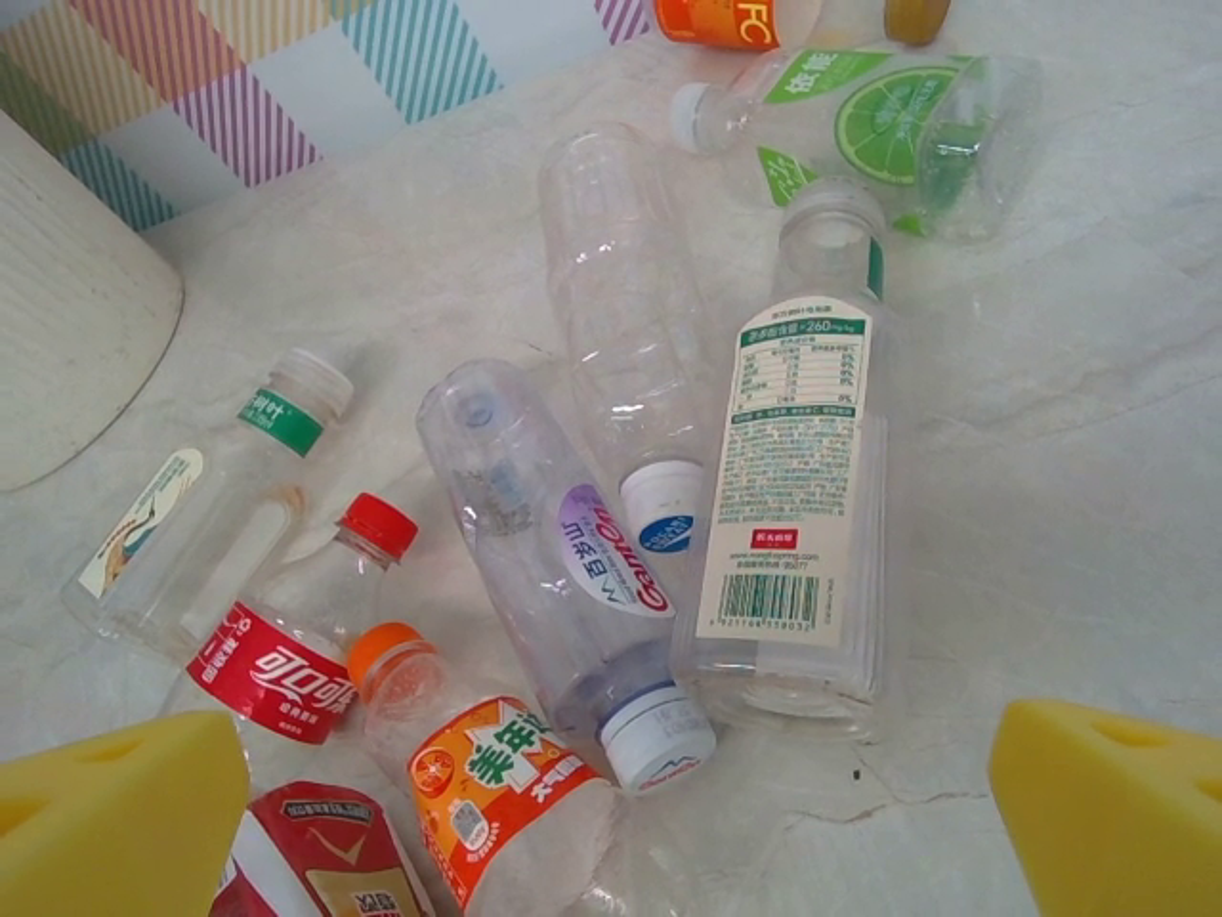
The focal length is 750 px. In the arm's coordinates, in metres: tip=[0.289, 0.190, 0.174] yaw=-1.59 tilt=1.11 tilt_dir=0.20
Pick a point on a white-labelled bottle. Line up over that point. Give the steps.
White-labelled bottle: at (802, 497)
Spot straight below the gripper: (836, 873)
Error right in the image ≈ 0.017 m, ignoring height (the point only appears left of the landing spot because of the viewpoint)
Error up in the image ≈ 0.085 m
Image right, in the arm's axes = (cos(yaw), sin(yaw)) = (cos(-1.59), sin(-1.59)) = (-0.019, -1.000)
Image up, in the arm's axes = (-sin(yaw), cos(yaw)) = (1.000, -0.019)
Move = error right × image right + error up × image up = 0.017 × (-0.019, -1.000) + 0.085 × (1.000, -0.019) = (0.085, -0.019) m
New position = tip + move = (0.289, 0.190) + (0.085, -0.019) = (0.374, 0.171) m
Length of the move = √(0.085² + (-0.019)²) = 0.087 m
Lined up already (within 0.02 m)? 0.087 ≥ 0.02, so no
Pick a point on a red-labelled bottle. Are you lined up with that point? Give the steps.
Red-labelled bottle: at (287, 660)
Spot straight below the gripper: (836, 873)
Error right in the image ≈ -0.177 m
Error up in the image ≈ 0.073 m
Image right, in the arm's axes = (cos(yaw), sin(yaw)) = (cos(-1.59), sin(-1.59)) = (-0.019, -1.000)
Image up, in the arm's axes = (-sin(yaw), cos(yaw)) = (1.000, -0.019)
Move = error right × image right + error up × image up = -0.177 × (-0.019, -1.000) + 0.073 × (1.000, -0.019) = (0.076, 0.176) m
New position = tip + move = (0.289, 0.190) + (0.076, 0.176) = (0.365, 0.366) m
Length of the move = √(0.076² + 0.176²) = 0.192 m
Lined up (within 0.02 m)? 0.192 ≥ 0.02, so no
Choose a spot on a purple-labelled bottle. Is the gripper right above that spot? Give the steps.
Purple-labelled bottle: at (564, 574)
Spot straight below the gripper: (836, 873)
Error right in the image ≈ -0.063 m
Error up in the image ≈ 0.084 m
Image right, in the arm's axes = (cos(yaw), sin(yaw)) = (cos(-1.59), sin(-1.59)) = (-0.019, -1.000)
Image up, in the arm's axes = (-sin(yaw), cos(yaw)) = (1.000, -0.019)
Move = error right × image right + error up × image up = -0.063 × (-0.019, -1.000) + 0.084 × (1.000, -0.019) = (0.085, 0.061) m
New position = tip + move = (0.289, 0.190) + (0.085, 0.061) = (0.374, 0.251) m
Length of the move = √(0.085² + 0.061²) = 0.105 m
Lined up (within 0.02 m)? 0.105 ≥ 0.02, so no
